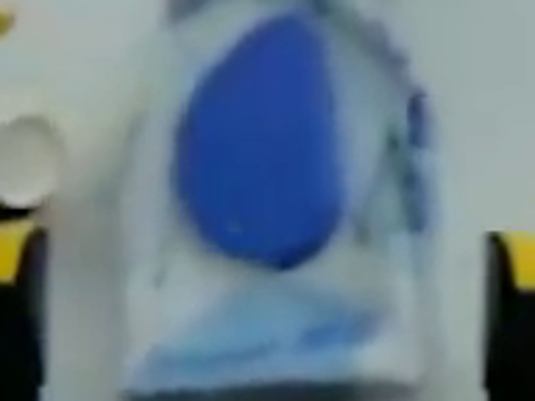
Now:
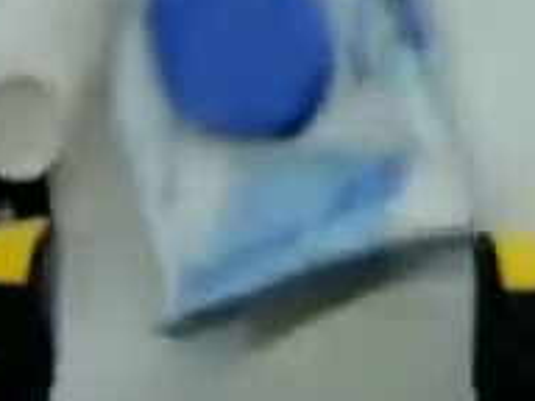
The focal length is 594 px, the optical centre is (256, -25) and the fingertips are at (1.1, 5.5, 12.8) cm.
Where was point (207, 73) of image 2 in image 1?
[218, 191]
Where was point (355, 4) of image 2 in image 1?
[372, 177]
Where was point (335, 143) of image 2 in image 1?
[321, 287]
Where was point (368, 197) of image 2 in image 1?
[340, 340]
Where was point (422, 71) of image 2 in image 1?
[414, 250]
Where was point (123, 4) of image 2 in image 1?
[155, 103]
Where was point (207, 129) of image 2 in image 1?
[205, 238]
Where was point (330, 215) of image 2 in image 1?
[302, 345]
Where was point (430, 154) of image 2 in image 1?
[403, 320]
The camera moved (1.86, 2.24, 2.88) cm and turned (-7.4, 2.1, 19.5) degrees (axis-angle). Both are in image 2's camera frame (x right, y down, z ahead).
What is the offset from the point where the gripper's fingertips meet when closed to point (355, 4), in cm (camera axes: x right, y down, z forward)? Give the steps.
Match in image 1: (372, 177)
Lens distortion: too large to triangulate
Depth ≈ 17.0 cm
Right of the camera = (x - centre x) × depth / focal length = (355 - 256) × 17.0 / 594 = 2.8 cm
Down from the camera = (y - centre y) × depth / focal length = (4 - (-25)) × 17.0 / 594 = 0.8 cm
From the fingertips = (right, down, depth) - fingertips = (2.8, 0.8, 17.0) - (1.1, 5.5, 12.8) = (1.7, -4.7, 4.2) cm
Would the fingertips close on that exact spot? no
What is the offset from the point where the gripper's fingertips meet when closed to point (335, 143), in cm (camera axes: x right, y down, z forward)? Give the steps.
Match in image 1: (321, 287)
Lens distortion: too large to triangulate
Depth ≈ 16.0 cm
Right of the camera ≈ 2.2 cm
Down from the camera ≈ 4.7 cm
From the fingertips = (right, down, depth) - fingertips = (2.2, 4.7, 16.0) - (1.1, 5.5, 12.8) = (1.1, -0.8, 3.2) cm
Would the fingertips close on that exact spot? no
